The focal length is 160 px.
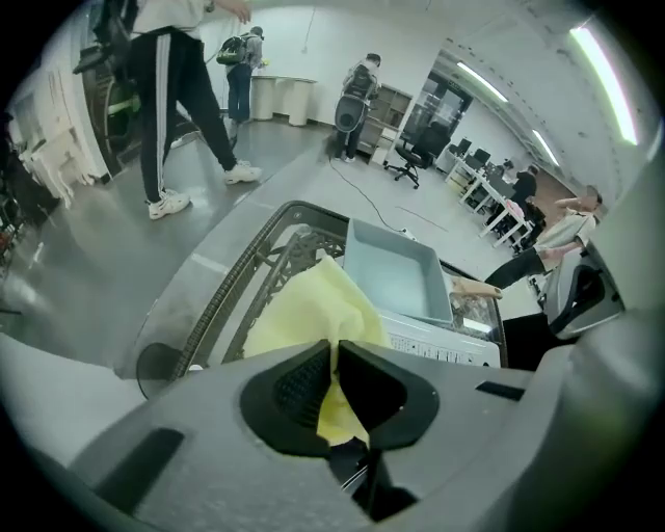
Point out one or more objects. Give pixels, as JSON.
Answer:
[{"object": "bystander", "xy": [182, 95]}]

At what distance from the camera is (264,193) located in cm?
103.1

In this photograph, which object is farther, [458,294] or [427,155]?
[427,155]

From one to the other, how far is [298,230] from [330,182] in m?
1.737

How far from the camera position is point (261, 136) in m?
1.629

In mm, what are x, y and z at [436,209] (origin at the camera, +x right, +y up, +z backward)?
(1659, 852, -2189)

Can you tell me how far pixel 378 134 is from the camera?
84.71 inches

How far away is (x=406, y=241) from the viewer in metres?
0.297

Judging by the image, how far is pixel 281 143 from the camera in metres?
1.586

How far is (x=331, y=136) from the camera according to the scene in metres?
2.124

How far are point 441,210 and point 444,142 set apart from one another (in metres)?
1.242

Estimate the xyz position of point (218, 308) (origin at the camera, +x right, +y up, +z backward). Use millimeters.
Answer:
(-154, -62, -181)

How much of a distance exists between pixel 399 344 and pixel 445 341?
0.200 feet

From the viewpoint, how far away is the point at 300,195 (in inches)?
59.23

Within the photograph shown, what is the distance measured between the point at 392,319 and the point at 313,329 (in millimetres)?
76

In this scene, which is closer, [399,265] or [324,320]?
[324,320]

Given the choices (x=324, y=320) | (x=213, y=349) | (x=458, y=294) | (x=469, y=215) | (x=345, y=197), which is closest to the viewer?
(x=324, y=320)

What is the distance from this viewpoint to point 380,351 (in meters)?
0.083
